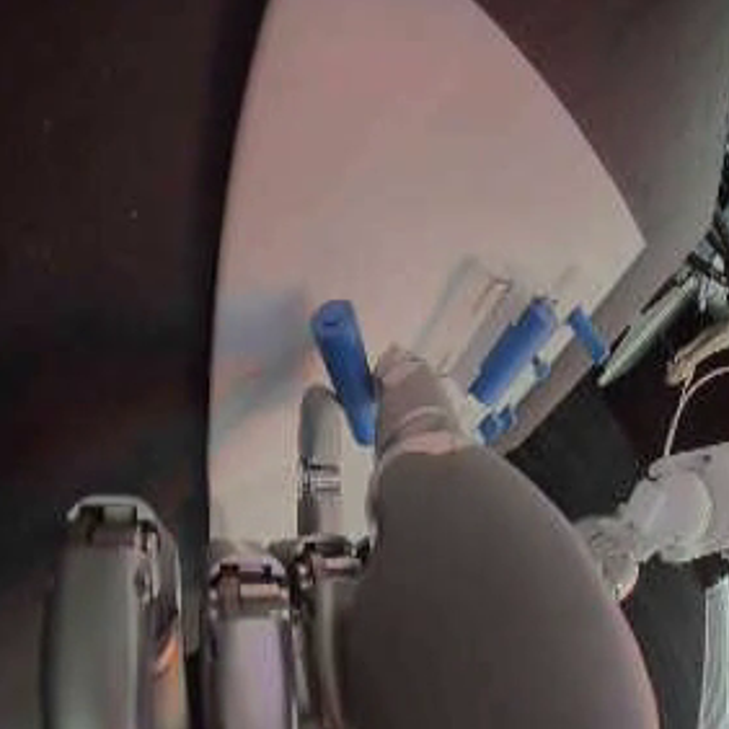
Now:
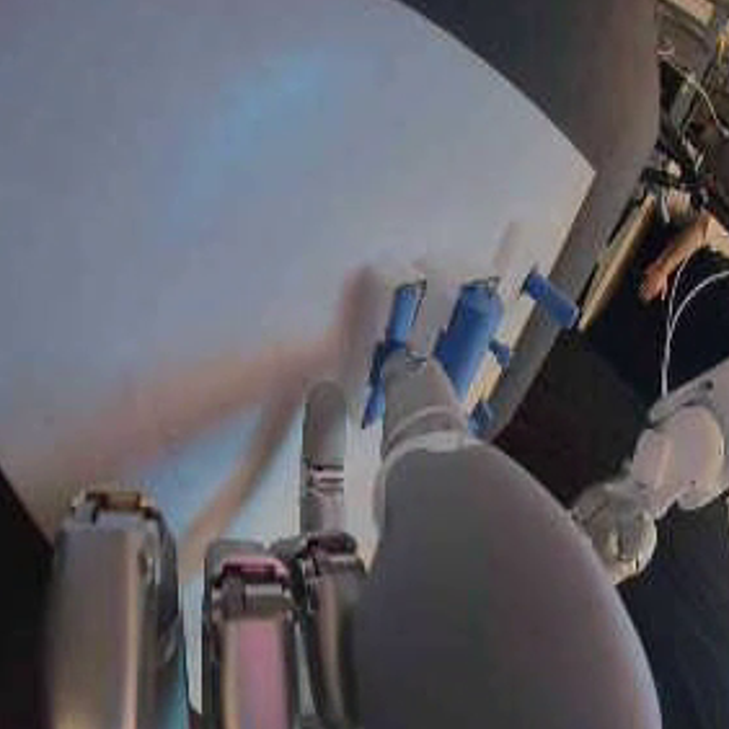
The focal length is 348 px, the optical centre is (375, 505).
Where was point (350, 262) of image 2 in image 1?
[467, 247]
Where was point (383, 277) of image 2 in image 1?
[484, 266]
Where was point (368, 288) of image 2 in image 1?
[469, 270]
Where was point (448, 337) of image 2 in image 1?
[512, 333]
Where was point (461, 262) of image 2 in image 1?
[533, 277]
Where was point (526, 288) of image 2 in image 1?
[570, 320]
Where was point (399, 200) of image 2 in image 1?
[508, 217]
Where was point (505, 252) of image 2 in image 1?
[562, 284]
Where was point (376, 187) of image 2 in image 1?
[498, 203]
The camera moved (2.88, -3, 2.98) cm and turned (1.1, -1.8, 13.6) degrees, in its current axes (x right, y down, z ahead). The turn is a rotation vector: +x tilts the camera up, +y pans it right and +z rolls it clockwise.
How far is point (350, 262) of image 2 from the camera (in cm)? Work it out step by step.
Match in image 1: (467, 247)
Lens distortion: too large to triangulate
Estimated depth ~ 9.8 cm
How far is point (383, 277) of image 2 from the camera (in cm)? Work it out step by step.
Match in image 1: (484, 266)
Lens distortion: too large to triangulate
Estimated depth ~ 11.1 cm
